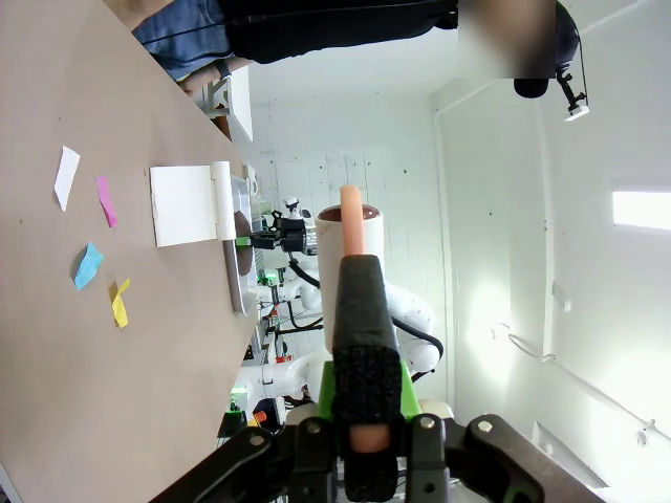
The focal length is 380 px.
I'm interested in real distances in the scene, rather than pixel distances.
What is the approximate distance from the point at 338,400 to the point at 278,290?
2.425 m

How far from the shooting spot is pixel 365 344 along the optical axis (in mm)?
106

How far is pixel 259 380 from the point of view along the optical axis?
115.1 cm

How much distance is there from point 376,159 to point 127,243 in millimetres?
3778

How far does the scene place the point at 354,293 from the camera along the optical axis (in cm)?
13.4

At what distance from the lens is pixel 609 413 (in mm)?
1672

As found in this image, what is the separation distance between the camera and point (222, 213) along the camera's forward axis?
0.491 meters

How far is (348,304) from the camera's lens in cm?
12.7

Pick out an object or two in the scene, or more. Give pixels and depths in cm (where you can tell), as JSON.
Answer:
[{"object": "table", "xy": [64, 367], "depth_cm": 21.9}, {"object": "white lint roller", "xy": [351, 246]}]

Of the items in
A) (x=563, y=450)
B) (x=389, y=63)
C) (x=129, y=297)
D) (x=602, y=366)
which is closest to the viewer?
(x=129, y=297)

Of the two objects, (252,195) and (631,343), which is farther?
(252,195)

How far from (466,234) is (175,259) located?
3.414 metres

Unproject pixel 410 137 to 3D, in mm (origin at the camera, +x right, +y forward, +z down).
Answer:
(809, 3929, -1297)

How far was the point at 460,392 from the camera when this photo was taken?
12.869 ft

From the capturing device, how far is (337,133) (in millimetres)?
3908

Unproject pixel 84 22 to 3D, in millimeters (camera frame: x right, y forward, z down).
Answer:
(-230, 244, -215)

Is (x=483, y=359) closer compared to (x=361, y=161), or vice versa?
(x=483, y=359)

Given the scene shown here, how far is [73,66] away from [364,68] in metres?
3.687
